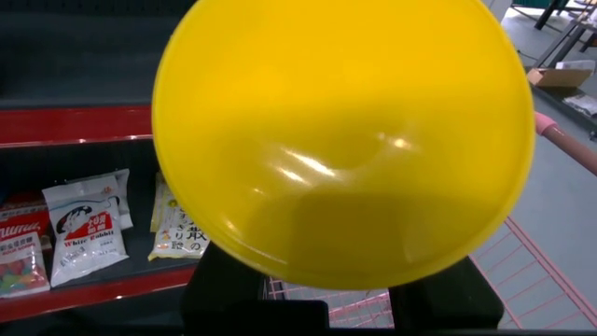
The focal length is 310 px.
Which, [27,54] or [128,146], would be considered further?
[128,146]

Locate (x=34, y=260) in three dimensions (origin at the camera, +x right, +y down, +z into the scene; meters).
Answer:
(-0.497, 0.168, 0.591)

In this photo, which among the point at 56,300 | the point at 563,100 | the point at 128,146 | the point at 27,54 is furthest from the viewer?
the point at 563,100

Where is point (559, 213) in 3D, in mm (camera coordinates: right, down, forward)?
(1341, 201, 1525)

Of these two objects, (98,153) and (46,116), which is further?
(98,153)

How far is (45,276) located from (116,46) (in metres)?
0.464

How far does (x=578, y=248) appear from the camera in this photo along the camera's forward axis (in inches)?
55.25

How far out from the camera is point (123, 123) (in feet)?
1.108

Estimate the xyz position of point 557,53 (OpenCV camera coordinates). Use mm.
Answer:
(2239, -1017, 2551)

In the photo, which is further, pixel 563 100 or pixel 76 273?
pixel 563 100

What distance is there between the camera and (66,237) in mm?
613

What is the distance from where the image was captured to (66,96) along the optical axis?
0.338 m

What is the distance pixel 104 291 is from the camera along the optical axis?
61.2cm

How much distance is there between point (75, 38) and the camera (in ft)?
1.450

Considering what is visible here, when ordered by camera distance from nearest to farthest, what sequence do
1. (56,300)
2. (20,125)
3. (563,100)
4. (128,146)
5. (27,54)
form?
(20,125) → (27,54) → (56,300) → (128,146) → (563,100)

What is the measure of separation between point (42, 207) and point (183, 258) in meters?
0.324

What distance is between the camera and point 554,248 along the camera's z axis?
1.390 m

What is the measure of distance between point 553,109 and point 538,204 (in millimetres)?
1169

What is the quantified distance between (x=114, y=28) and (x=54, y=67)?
0.140 m

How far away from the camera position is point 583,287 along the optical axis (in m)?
1.291

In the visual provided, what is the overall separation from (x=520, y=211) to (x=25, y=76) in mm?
1871

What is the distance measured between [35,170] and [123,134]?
549 mm

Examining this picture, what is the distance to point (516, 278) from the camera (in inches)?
49.05
